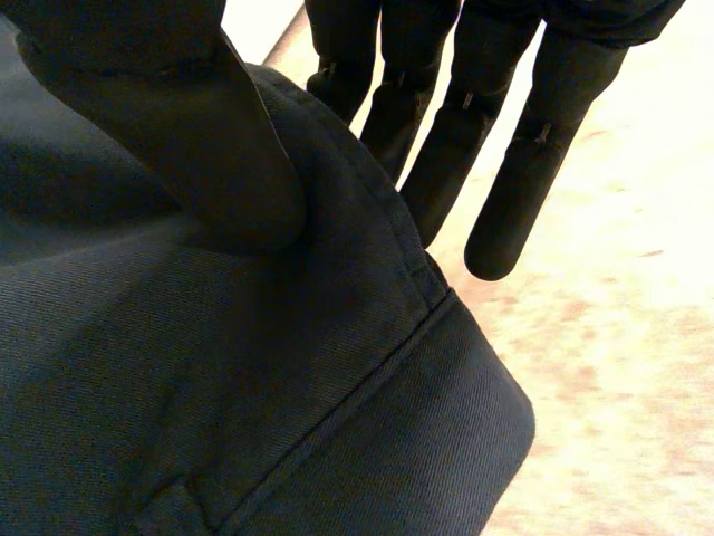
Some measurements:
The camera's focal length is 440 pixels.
Find the depth of the spot at pixel (x=231, y=19).
[A] 42.3 centimeters
[B] 88.3 centimeters
[C] 20.2 centimeters
[D] 184.4 centimeters
Answer: [B]
What's the camera's distance to the spot at pixel (x=704, y=347)?
[A] 161.0 centimeters
[B] 290.8 centimeters
[C] 89.2 centimeters
[D] 49.4 centimeters
Answer: [D]
What is the depth value of the spot at pixel (x=473, y=296)?
[A] 120.6 centimeters
[B] 61.4 centimeters
Answer: [B]
